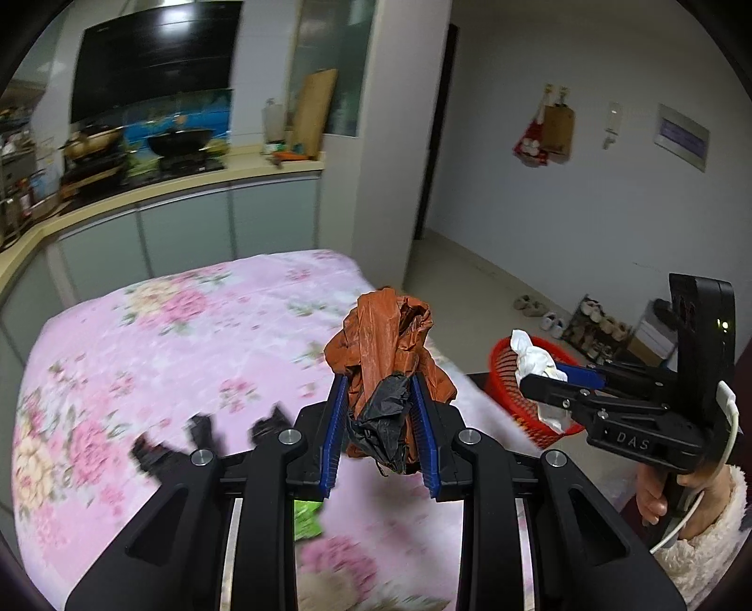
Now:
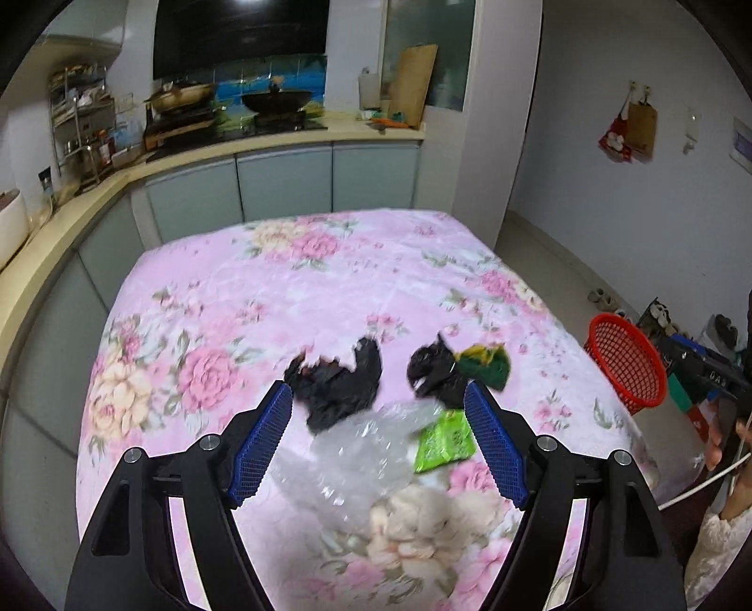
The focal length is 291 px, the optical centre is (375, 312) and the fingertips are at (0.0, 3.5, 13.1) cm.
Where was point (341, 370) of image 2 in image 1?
[166, 453]
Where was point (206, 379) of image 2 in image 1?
[88, 453]
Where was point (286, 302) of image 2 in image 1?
[151, 373]
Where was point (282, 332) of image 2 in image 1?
[146, 404]
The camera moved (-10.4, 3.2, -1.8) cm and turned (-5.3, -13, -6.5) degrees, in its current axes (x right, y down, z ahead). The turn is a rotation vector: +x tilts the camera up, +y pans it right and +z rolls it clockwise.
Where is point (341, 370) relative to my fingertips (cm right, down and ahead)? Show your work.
Match in image 1: (166, 453)
Lens distortion: too large to triangulate
Depth ≈ 21.6 cm
Right of the camera = (x - centre x) * depth / focal length = (341 - 375) * 21.6 / 291 = -2.5 cm
Down from the camera = (y - centre y) * depth / focal length = (370 - 312) * 21.6 / 291 = 4.3 cm
From the fingertips = (right, down, depth) - fingertips = (-2.5, 4.3, 21.6) - (0.0, 3.5, 13.1) = (-2.5, 0.8, 8.5) cm
If I closed now, would that point be between the fingertips? no
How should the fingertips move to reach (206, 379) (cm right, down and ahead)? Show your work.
Match in image 1: (88, 453)
Lens distortion: too large to triangulate
Depth ≈ 26.4 cm
Right of the camera ≈ -18.0 cm
Down from the camera ≈ 7.0 cm
From the fingertips = (right, down, depth) - fingertips = (-18.0, 7.0, 26.4) - (0.0, 3.5, 13.1) = (-18.0, 3.5, 13.3) cm
If I closed now, would that point be between the fingertips? no
